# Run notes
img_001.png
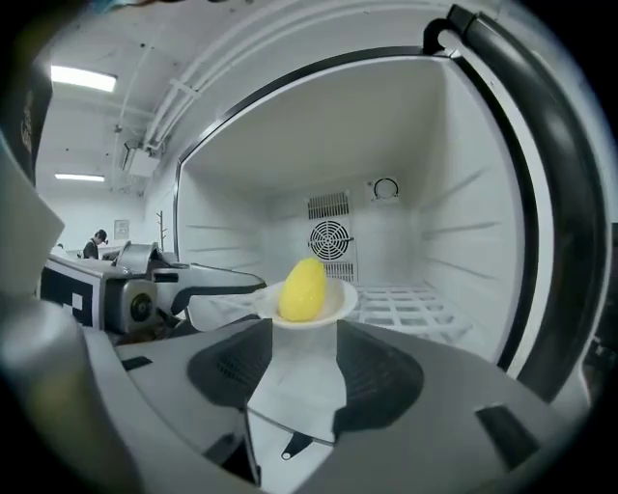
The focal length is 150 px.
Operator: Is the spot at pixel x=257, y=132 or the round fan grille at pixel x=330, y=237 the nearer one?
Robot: spot at pixel x=257, y=132
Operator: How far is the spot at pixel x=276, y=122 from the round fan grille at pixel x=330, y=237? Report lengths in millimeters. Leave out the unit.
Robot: 219
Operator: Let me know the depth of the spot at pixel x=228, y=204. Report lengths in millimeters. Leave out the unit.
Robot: 273
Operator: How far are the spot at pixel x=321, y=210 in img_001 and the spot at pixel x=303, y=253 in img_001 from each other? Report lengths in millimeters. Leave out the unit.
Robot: 101
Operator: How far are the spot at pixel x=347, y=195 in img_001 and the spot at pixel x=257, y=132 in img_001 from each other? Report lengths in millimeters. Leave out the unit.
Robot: 198
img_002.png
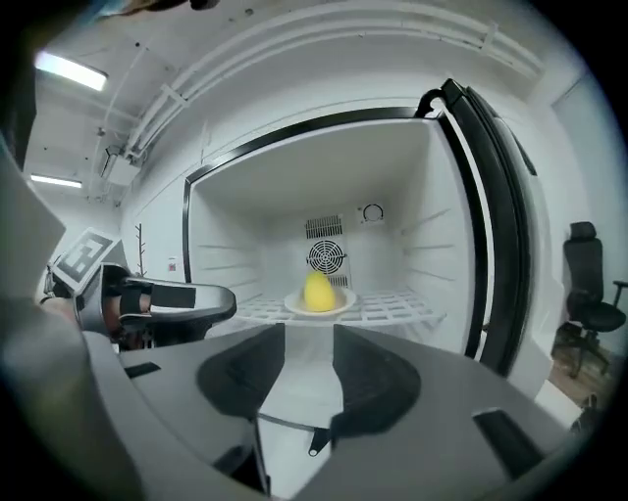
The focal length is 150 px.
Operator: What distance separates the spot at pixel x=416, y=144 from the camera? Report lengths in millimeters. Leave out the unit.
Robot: 142
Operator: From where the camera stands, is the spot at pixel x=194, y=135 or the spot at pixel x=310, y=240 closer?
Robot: spot at pixel x=310, y=240
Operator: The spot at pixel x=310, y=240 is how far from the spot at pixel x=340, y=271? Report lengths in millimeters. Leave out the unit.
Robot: 104
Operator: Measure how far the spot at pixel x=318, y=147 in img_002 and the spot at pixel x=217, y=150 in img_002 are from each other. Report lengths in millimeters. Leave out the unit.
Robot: 1471
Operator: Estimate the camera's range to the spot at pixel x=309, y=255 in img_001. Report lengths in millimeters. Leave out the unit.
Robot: 321
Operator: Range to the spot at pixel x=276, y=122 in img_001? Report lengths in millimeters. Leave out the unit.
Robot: 140
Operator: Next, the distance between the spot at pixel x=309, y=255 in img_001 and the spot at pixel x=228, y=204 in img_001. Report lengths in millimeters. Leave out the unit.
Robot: 203
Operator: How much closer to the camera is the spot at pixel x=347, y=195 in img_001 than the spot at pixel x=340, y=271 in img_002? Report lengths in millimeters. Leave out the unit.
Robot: 62
